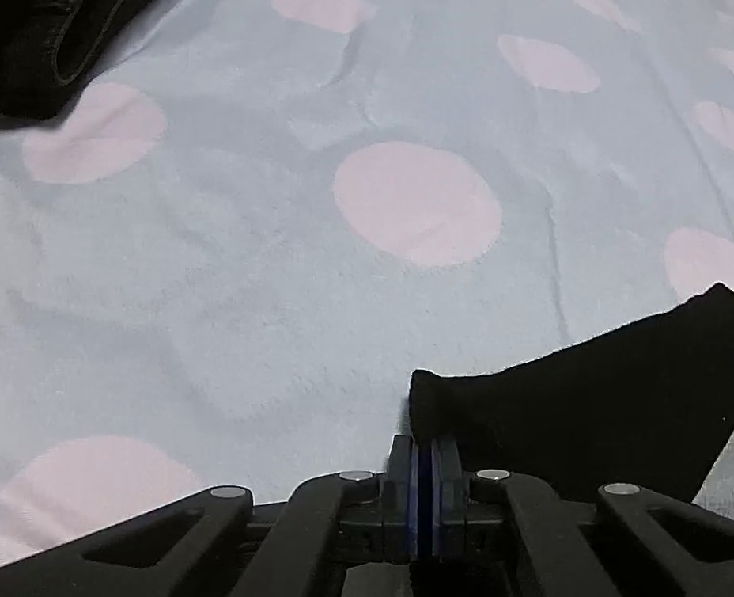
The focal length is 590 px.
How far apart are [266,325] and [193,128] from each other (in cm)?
11.4

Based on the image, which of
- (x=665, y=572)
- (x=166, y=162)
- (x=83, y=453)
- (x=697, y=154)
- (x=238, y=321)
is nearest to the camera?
(x=665, y=572)

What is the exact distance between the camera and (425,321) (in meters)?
0.201

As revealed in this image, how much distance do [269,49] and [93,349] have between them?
202mm

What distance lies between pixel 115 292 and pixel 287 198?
78 millimetres

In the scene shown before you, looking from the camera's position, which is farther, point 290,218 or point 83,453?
point 290,218

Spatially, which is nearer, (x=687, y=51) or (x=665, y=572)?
(x=665, y=572)

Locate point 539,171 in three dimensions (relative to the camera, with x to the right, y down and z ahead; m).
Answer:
(0.082, -0.061, 0.266)

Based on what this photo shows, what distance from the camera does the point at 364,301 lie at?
0.204 m

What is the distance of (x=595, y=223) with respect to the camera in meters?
0.248

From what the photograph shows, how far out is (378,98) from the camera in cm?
28.5

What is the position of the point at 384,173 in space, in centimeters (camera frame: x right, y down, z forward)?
(0.7, -5.4, 24.7)

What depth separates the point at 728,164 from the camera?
31.1 centimetres

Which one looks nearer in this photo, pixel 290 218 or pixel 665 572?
pixel 665 572

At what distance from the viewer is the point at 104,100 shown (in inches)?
10.12

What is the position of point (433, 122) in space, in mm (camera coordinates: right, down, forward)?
(31, -87, 277)

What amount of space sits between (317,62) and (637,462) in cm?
25.1

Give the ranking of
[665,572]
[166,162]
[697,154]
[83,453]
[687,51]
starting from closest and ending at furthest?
[665,572] < [83,453] < [166,162] < [697,154] < [687,51]

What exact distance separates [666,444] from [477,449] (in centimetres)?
7.2

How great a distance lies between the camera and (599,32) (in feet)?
1.321

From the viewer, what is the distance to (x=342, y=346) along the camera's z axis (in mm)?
191

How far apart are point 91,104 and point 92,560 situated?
24.8 centimetres

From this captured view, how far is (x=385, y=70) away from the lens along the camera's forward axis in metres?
0.303
